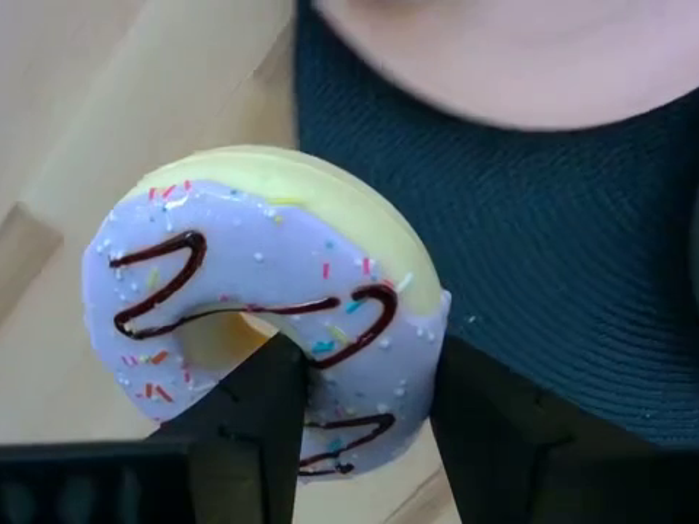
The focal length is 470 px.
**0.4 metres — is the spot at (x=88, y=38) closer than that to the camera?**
yes

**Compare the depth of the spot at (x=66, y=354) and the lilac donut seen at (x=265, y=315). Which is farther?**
spot at (x=66, y=354)

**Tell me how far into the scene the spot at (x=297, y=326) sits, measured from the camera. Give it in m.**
0.086

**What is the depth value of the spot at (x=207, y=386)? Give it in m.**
0.097

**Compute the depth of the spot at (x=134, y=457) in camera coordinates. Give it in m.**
0.033

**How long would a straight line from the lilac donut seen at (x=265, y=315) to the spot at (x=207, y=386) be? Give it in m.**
0.024

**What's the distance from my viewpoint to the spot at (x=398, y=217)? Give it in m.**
0.090

